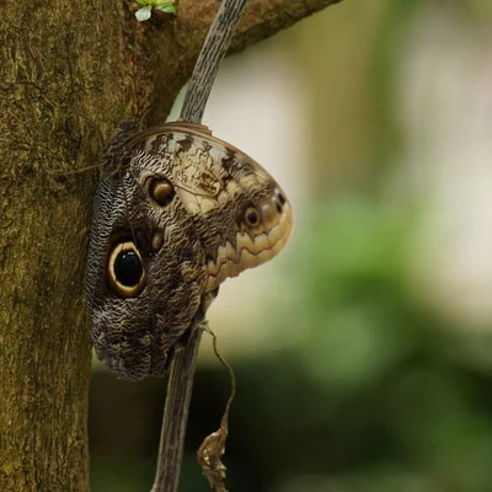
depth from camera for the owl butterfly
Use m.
0.453
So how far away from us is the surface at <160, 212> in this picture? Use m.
0.457
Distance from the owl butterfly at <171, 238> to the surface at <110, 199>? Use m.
0.024
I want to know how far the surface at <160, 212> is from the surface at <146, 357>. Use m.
0.049
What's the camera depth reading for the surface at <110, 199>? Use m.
0.450
